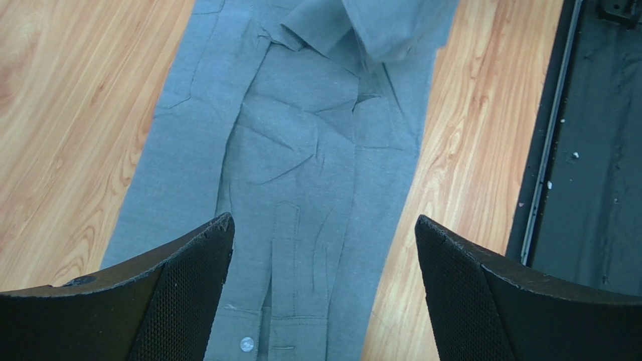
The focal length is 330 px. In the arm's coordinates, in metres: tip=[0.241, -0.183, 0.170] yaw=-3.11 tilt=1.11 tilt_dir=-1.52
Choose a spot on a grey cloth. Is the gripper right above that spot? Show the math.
Grey cloth: at (284, 144)
Spot straight below the gripper: (330, 243)
Offset right in the picture ~ -0.047 m
Offset up in the picture ~ 0.097 m
Picture right, in the arm's axes = (cos(yaw), sin(yaw)) = (cos(-3.11), sin(-3.11)) = (-1.000, -0.032)
Picture up, in the arm's axes = (-sin(yaw), cos(yaw)) = (0.032, -1.000)
Move = offset right * picture right + offset up * picture up = -0.047 * (-1.000, -0.032) + 0.097 * (0.032, -1.000) = (0.050, -0.095) m
New position = tip + move = (0.241, -0.183) + (0.050, -0.095) = (0.291, -0.278) m
Length of the move = sqrt(0.050**2 + (-0.095)**2) = 0.107 m
Lined up (within 0.02 m)? 0.107 >= 0.02, so no
